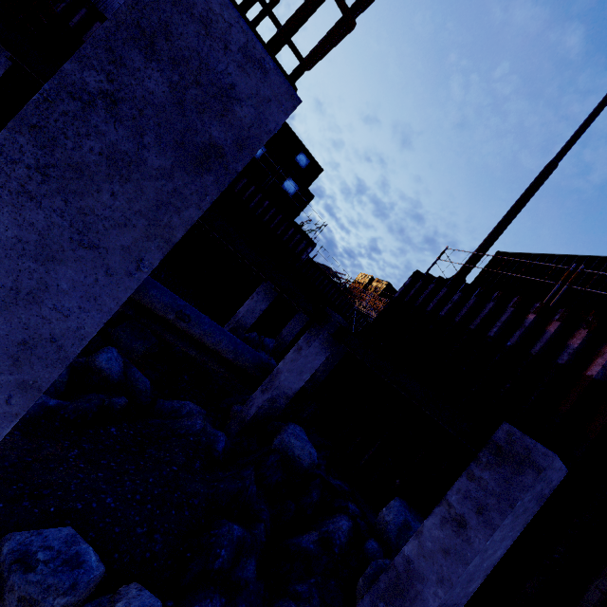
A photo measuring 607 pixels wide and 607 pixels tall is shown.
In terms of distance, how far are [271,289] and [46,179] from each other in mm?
11229

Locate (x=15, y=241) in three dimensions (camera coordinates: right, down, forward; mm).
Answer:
(-1010, -218, 1065)

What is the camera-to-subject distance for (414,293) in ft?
32.6

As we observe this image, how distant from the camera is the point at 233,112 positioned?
3.99ft

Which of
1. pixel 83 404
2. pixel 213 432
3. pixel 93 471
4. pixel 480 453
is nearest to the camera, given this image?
pixel 480 453

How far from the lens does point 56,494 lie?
3887 millimetres

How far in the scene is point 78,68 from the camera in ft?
3.29

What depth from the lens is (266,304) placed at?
12.4 metres

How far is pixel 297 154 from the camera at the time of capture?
20562 millimetres

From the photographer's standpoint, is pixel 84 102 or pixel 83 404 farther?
pixel 83 404

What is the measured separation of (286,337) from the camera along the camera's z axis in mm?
18969

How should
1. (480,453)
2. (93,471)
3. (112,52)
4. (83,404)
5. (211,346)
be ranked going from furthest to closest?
1. (211,346)
2. (83,404)
3. (93,471)
4. (480,453)
5. (112,52)

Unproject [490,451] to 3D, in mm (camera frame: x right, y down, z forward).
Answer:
(2381, 1887, 3857)

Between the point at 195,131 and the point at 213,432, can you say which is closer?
the point at 195,131

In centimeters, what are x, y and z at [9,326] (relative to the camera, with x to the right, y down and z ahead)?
(-109, 9, 113)

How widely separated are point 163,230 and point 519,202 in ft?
40.4

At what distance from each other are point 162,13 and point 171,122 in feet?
1.09

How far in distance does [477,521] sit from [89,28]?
18127 millimetres

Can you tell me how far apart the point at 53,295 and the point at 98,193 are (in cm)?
42

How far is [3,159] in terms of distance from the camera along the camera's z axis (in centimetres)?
100

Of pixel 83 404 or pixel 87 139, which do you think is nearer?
pixel 87 139

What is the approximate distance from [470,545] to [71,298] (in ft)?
14.9

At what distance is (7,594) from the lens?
2.48 meters
